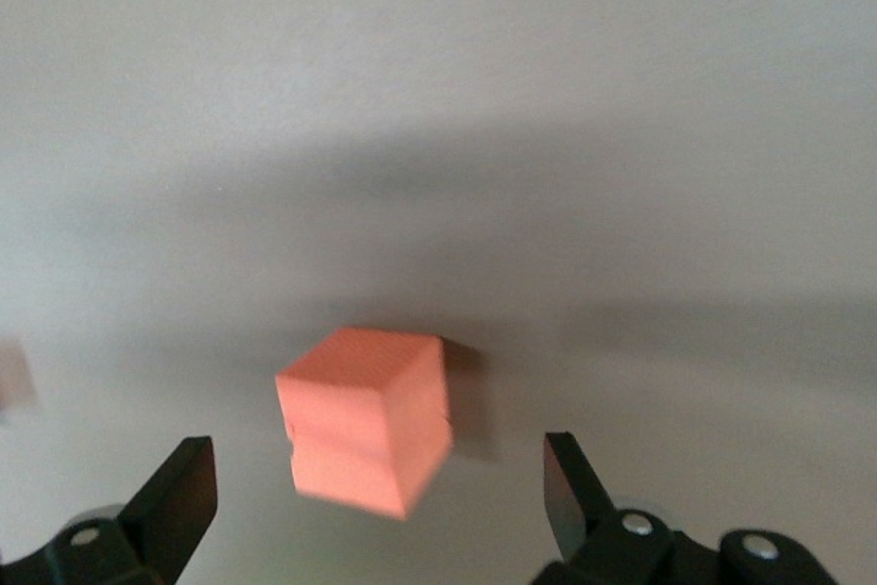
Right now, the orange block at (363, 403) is 3 inches from the gripper tips.
